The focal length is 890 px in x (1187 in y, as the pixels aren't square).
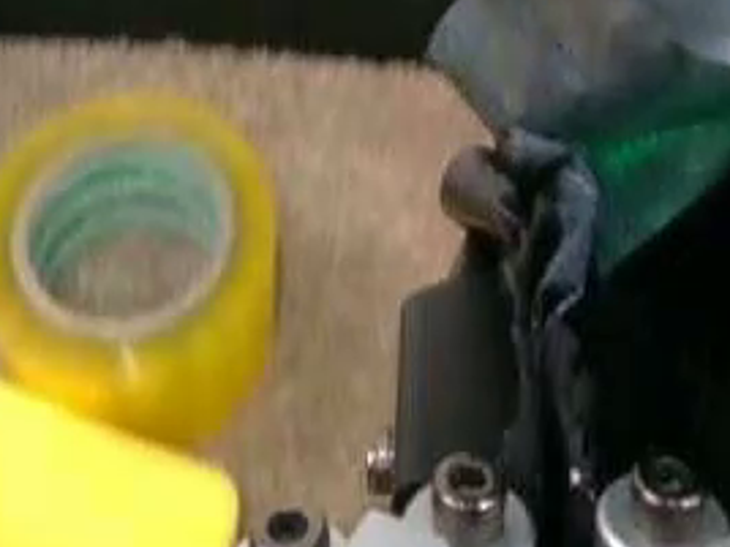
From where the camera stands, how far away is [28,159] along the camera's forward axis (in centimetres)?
38.8

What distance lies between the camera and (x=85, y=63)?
47.5cm

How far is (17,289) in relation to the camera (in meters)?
0.354

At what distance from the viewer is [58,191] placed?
386 mm

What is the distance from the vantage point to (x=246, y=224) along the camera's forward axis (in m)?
0.377

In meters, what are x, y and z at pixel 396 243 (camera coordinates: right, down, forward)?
(0.017, -0.011, 0.432)

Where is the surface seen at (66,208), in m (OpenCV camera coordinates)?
(-0.127, -0.021, 0.390)

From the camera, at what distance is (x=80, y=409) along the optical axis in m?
0.340

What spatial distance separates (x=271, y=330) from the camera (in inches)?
15.43

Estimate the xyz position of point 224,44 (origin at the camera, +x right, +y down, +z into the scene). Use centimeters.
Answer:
(-7.4, -9.2, 48.1)

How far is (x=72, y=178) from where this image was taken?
0.389 metres

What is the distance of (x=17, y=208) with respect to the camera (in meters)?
0.374
